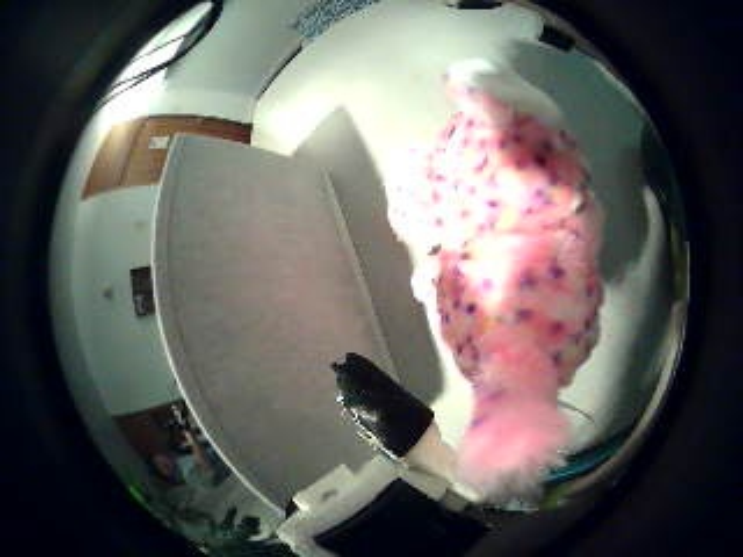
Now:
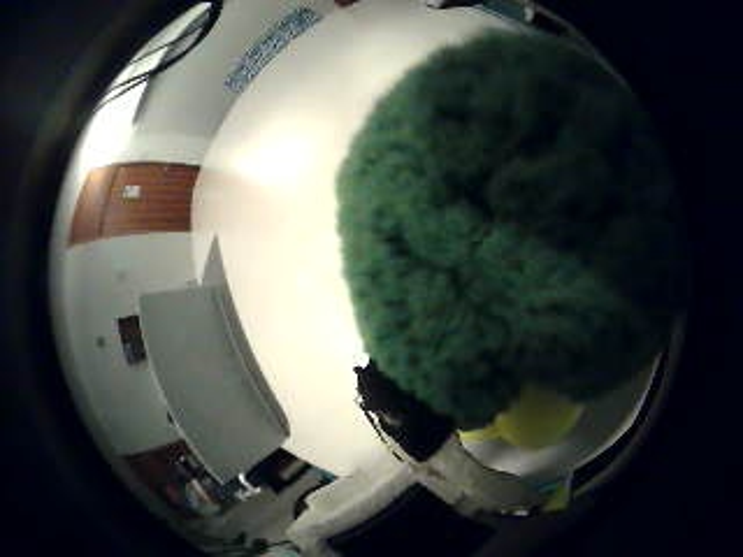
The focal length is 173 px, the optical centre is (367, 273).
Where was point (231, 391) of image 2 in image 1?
[351, 351]
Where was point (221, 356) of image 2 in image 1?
[338, 280]
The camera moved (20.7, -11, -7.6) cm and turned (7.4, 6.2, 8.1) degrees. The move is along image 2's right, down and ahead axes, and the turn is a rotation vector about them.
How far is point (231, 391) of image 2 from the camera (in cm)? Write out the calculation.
Match in image 1: (351, 351)
Lens distortion: too large to triangulate
Depth by eye ≈ 19.9 cm
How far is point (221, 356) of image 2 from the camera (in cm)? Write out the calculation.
Match in image 1: (338, 280)
Lens distortion: too large to triangulate
Depth by eye ≈ 21.8 cm
